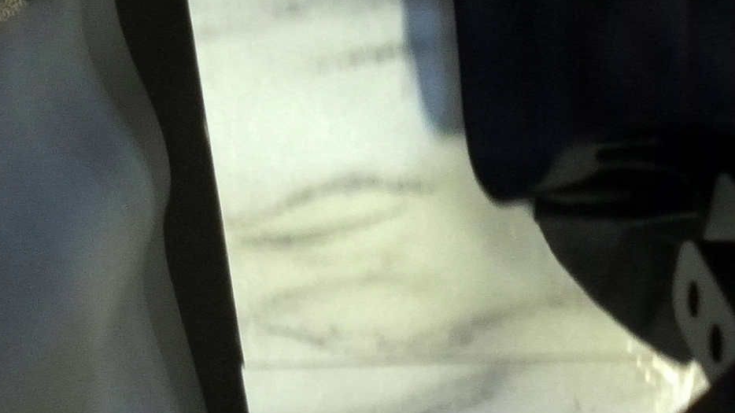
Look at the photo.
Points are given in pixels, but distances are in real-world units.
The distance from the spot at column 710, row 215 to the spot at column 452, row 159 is 10.7 centimetres.
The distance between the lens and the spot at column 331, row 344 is 28.6 centimetres.
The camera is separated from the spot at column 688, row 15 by 21.9 centimetres.
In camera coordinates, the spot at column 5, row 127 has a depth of 19.3 centimetres.
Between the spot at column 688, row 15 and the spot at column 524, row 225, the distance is 7.7 centimetres.
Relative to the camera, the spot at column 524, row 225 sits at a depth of 26.2 centimetres.
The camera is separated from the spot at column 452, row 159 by 25.2 centimetres.
